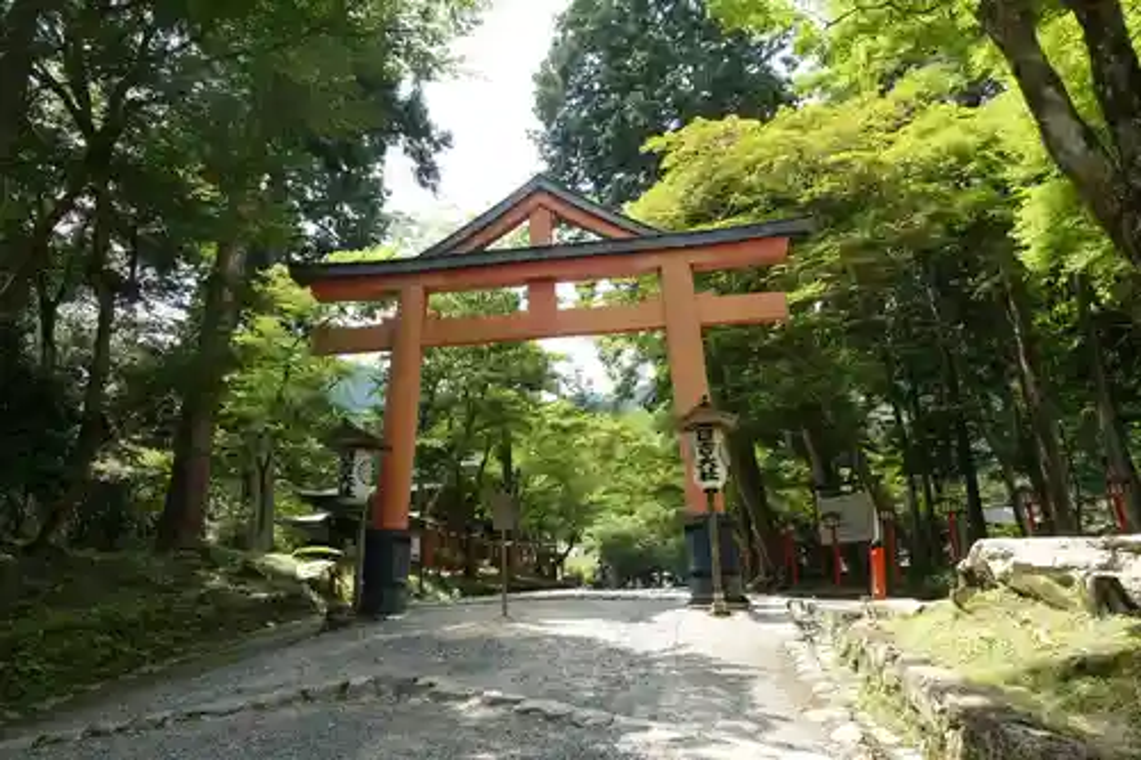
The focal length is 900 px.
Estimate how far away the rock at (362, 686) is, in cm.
587.1
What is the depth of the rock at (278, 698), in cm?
566.6
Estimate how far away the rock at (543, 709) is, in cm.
518.4
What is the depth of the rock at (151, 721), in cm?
543.0
